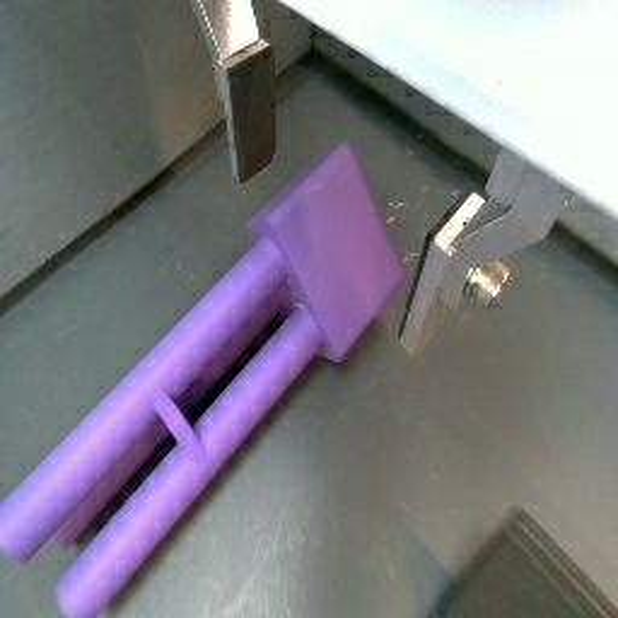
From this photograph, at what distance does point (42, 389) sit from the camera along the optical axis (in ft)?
0.563

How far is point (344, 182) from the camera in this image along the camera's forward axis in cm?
14.6

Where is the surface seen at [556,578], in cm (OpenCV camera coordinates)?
(7.2, 5.6, 10.5)

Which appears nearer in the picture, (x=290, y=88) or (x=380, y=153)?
(x=380, y=153)

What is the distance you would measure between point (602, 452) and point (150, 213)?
232mm

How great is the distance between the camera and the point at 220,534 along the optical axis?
0.145m

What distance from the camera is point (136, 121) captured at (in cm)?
20.4

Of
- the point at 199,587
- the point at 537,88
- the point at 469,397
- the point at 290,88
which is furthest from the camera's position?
the point at 290,88

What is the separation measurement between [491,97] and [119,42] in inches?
7.87

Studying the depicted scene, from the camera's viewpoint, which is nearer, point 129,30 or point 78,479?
point 78,479

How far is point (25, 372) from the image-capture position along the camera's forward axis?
0.175m

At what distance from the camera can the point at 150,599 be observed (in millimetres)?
137

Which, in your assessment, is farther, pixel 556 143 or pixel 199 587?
pixel 199 587

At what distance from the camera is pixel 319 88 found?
0.252 metres

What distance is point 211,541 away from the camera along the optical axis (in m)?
0.145

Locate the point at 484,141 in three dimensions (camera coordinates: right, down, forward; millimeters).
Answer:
(99, -70, 204)

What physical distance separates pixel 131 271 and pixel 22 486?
0.099 metres

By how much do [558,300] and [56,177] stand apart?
0.253m

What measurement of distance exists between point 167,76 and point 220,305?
131mm

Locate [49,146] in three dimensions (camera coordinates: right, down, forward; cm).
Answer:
(-12.5, -6.2, 18.6)

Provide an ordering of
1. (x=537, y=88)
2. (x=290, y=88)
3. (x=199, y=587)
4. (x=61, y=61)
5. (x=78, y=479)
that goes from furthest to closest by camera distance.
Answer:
(x=290, y=88) > (x=61, y=61) > (x=199, y=587) > (x=78, y=479) > (x=537, y=88)

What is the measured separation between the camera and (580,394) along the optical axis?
0.163m

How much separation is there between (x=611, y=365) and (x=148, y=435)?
0.199 metres
